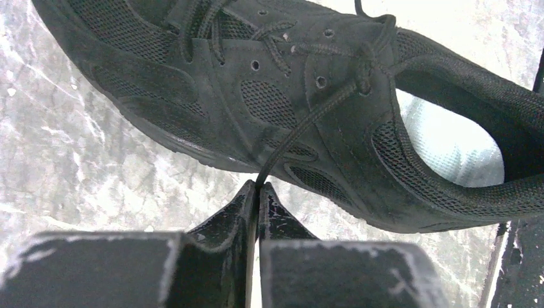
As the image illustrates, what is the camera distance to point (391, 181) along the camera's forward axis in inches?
4.42

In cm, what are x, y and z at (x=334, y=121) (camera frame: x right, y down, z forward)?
(2.4, -1.3, 10.7)

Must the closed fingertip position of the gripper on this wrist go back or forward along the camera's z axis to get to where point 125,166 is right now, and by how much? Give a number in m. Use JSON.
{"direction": "forward", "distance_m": 0.030}

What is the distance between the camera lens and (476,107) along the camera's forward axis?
5.13 inches

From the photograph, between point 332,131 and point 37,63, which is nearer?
point 332,131

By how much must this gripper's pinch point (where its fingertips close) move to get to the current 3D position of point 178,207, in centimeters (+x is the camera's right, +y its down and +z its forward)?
(-5.6, 1.7, 3.4)

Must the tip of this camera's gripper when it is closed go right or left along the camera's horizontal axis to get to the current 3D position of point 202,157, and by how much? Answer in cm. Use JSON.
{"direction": "left", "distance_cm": 3.4}

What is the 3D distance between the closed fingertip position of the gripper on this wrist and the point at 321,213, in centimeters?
6.9

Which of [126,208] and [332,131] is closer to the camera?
[332,131]

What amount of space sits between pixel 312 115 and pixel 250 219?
45 millimetres

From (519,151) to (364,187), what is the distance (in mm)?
73

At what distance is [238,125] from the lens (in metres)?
0.127

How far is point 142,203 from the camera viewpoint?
0.180 m

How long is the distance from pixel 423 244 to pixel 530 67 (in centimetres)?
17.6

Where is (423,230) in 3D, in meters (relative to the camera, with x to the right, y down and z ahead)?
(0.075, 0.037, 0.135)

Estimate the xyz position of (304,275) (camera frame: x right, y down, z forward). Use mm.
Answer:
(4, 14, 32)

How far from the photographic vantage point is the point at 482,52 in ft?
0.734

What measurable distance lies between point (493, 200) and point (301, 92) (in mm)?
87

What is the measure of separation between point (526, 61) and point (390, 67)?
0.716ft

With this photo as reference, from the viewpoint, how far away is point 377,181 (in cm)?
11.5

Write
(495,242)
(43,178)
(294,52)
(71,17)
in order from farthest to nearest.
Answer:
(495,242) → (43,178) → (71,17) → (294,52)

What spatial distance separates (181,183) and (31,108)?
0.338 ft

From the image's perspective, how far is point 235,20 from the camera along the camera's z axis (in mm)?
113

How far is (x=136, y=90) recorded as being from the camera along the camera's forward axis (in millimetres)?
135

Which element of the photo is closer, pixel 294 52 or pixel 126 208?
pixel 294 52

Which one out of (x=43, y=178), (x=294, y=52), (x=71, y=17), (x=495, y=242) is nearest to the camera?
(x=294, y=52)

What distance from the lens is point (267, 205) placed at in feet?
0.355
